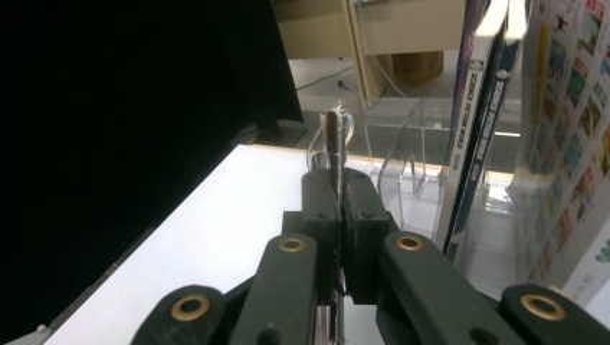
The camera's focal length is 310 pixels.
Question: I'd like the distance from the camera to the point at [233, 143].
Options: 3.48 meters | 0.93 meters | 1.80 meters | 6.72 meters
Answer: 1.80 meters

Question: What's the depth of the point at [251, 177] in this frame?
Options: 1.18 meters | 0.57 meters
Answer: 0.57 meters

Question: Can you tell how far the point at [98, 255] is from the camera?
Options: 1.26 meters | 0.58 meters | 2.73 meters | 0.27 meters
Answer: 1.26 meters

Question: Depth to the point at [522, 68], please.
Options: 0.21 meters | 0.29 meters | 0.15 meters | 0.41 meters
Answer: 0.29 meters

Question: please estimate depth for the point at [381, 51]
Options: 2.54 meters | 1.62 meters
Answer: 1.62 meters

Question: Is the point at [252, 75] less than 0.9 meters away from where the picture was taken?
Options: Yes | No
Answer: No

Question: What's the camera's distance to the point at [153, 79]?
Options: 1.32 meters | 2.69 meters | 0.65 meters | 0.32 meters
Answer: 1.32 meters

